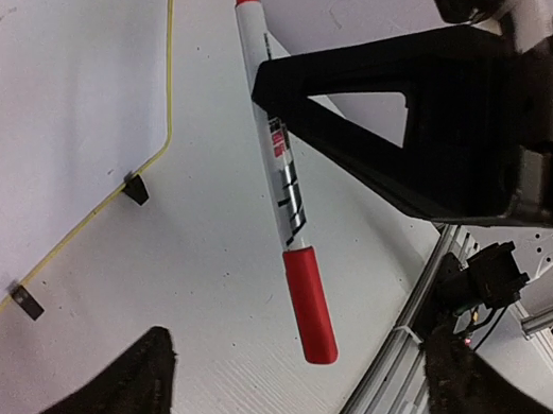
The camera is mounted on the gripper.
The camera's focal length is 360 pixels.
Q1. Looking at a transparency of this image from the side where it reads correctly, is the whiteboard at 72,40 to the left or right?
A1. left

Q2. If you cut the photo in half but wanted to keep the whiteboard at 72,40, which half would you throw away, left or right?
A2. right

